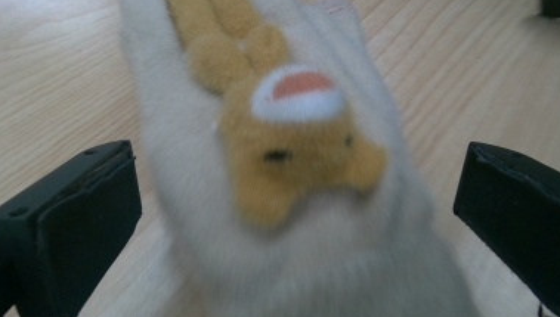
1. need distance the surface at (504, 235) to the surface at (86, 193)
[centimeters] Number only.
9.0
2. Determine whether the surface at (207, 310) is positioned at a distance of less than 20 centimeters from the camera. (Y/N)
Y
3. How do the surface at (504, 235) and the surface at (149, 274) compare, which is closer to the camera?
surface at (504, 235)
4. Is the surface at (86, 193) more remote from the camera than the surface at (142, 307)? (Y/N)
N
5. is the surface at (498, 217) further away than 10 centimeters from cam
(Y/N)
N
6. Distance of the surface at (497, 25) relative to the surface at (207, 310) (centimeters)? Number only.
19.5
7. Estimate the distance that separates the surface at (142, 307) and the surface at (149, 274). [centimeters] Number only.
1.1
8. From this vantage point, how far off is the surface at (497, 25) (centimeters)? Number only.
16.9
